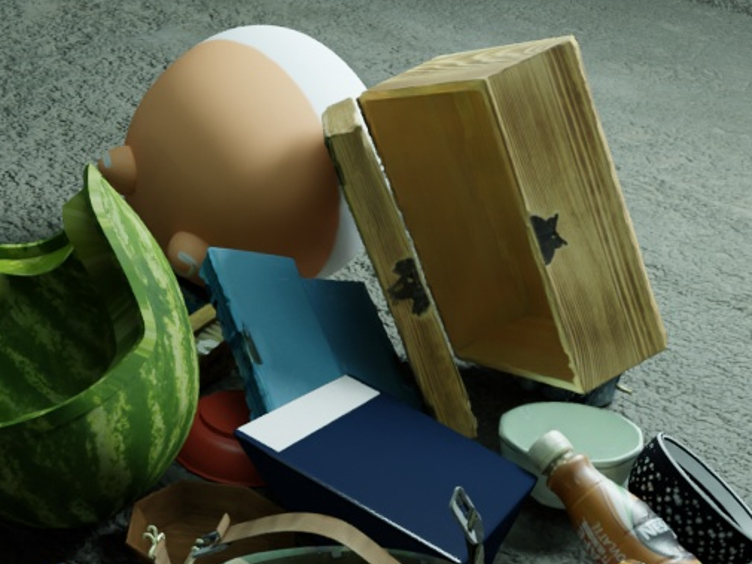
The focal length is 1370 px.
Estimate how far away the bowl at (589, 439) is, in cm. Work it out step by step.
Opposite edges: (499, 444), (644, 444)
Actual span ~ 12.0 cm
Span in the image = 644 - 499 = 145 px
Depth = focal length * actual span / span in the image = 1370 * 12.0 / 145 = 113.4 cm
